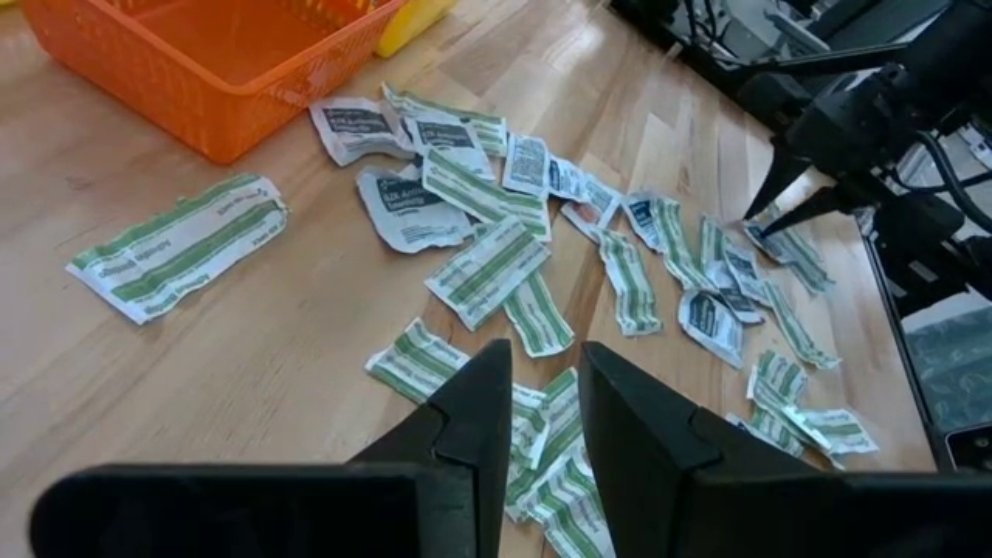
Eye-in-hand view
**In a sideways sweep starting at the far left edge of the camera view, does the gripper line up with the green-striped adhesive bandage packet at (174,250) before or after its current spot?**
before

**Relative to the green-striped adhesive bandage packet at (174,250), is a rightward gripper move in the camera view a move toward or away from it?**
away from

**In a horizontally flipped, selfie-style version of this photo, is the orange basket at (284,39) on the left or right?**
right

**If the image centre were the origin and the x-axis pointed left, would the orange basket at (284,39)'s x value be negative or positive?**
positive

